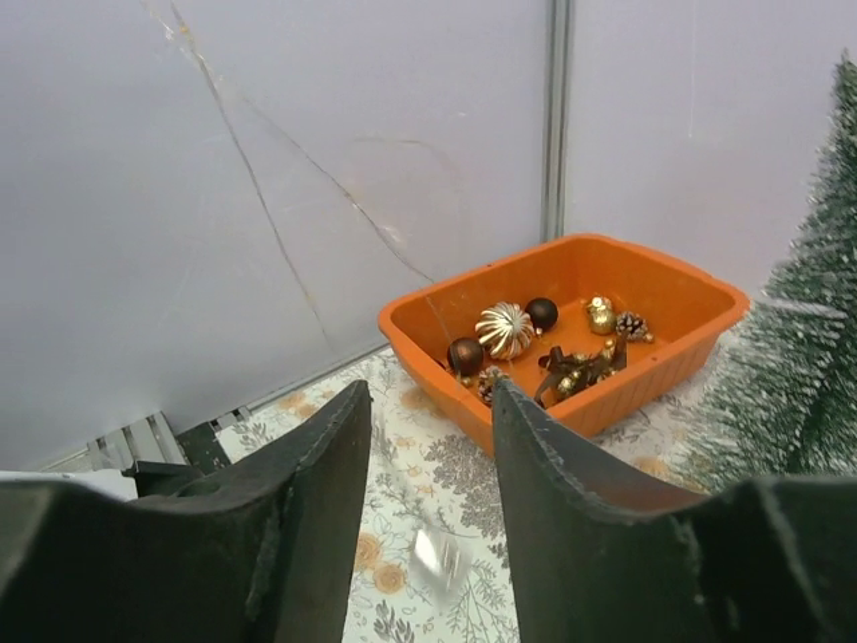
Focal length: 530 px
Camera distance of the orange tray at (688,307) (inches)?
about 26.2 in

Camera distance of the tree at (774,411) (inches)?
about 11.0 in

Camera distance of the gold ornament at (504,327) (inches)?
about 26.2 in

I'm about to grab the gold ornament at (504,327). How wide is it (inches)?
about 2.8 in

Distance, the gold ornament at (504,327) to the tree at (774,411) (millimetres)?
about 401 mm

